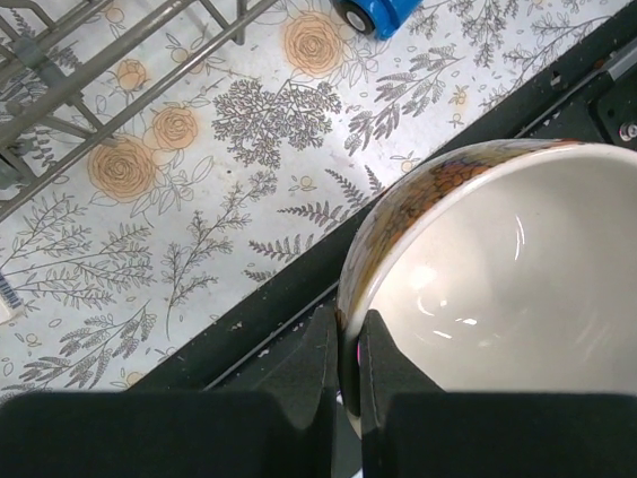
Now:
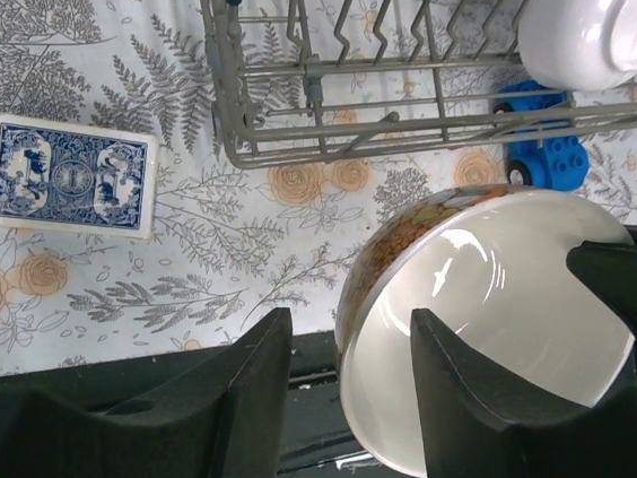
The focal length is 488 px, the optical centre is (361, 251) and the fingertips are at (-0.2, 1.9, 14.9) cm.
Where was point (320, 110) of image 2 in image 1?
[89, 85]
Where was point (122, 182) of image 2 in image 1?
out of view
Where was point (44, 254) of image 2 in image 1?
out of view
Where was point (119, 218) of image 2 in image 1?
out of view
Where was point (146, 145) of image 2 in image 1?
out of view
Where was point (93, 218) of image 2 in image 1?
out of view
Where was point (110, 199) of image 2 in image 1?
out of view
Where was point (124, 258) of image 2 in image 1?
[15, 342]
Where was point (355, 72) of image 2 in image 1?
[96, 17]
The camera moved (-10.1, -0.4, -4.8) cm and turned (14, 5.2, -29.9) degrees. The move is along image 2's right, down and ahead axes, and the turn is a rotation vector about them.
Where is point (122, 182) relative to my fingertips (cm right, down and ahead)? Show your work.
Same point in image 1: out of view, so can't triangulate
Depth ≈ 29.9 cm
Right of the camera ≈ -14.8 cm
Down from the camera ≈ -4.3 cm
From the fingertips = (right, down, depth) − fingertips = (-14.8, -4.3, 29.9) − (-0.2, 1.9, 14.9) = (-14.6, -6.2, 15.0) cm
Between the fingers? no
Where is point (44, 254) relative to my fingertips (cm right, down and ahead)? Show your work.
Same point in image 1: out of view, so can't triangulate
Depth ≈ 30.4 cm
Right of the camera ≈ -20.0 cm
Down from the camera ≈ 0.2 cm
From the fingertips = (right, down, depth) − fingertips = (-20.0, 0.2, 30.4) − (-0.2, 1.9, 14.9) = (-19.8, -1.7, 15.5) cm
Between the fingers? no
